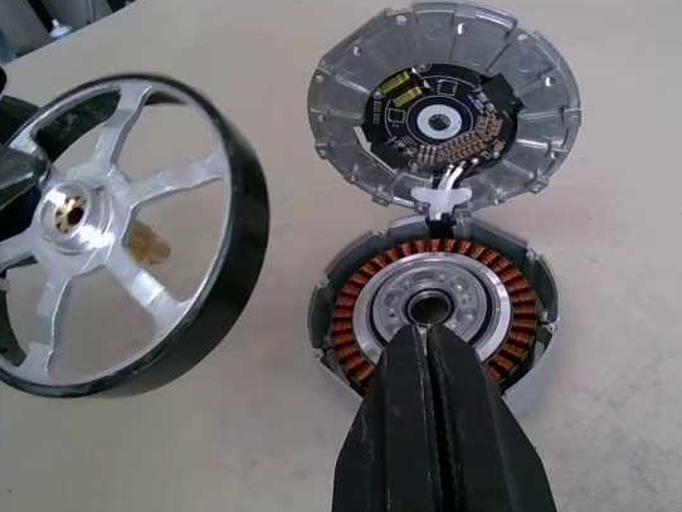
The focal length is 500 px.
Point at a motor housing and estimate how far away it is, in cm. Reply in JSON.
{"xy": [433, 306], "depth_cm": 18.2}
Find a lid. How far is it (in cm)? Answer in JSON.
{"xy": [443, 102], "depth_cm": 16.3}
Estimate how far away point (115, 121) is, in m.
0.120
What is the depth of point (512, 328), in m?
0.170
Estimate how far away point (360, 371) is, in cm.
17.1
